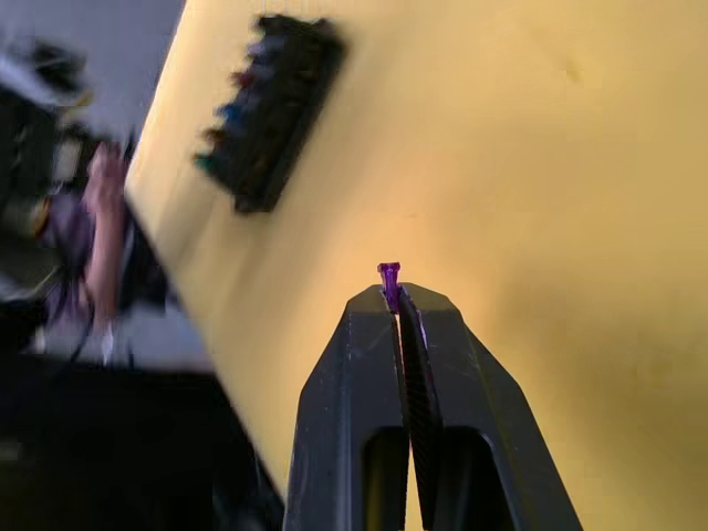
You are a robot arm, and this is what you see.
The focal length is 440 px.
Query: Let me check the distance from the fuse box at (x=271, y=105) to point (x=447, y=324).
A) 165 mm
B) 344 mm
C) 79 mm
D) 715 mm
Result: A
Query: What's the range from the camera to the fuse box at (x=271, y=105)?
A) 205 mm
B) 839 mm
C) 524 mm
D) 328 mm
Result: A
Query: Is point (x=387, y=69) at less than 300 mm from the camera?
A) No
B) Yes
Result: B
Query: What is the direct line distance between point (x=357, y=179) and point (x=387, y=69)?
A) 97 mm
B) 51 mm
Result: B
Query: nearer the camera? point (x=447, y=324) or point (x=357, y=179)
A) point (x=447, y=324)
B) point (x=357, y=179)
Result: A
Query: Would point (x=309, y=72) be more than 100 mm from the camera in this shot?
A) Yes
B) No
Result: A
